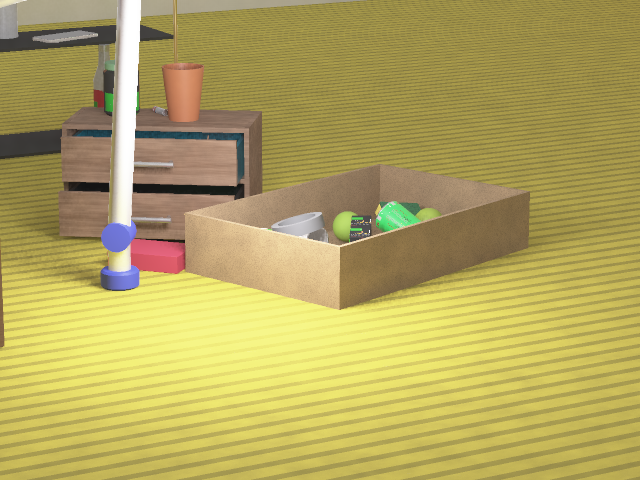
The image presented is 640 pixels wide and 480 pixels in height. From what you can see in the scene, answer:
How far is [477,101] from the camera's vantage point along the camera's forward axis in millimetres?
5673

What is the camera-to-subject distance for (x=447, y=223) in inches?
151.58

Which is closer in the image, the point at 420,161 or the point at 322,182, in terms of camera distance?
the point at 322,182

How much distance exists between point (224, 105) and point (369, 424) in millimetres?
2672

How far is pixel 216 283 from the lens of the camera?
12.514 ft

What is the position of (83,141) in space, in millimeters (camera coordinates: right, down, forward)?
(-492, -205, 4102)

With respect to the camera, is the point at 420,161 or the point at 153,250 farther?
the point at 420,161

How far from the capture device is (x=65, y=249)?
4.061 metres

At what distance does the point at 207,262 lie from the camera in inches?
151.53

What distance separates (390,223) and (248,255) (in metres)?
0.349

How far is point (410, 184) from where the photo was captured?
4.244 m

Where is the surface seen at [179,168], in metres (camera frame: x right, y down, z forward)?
(-0.291, -0.148, 4.093)

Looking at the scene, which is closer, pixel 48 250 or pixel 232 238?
pixel 232 238

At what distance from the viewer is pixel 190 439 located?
117.29 inches

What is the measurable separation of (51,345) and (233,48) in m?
3.282

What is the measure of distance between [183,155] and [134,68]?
0.442 m

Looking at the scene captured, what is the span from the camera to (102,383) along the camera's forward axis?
10.606 ft
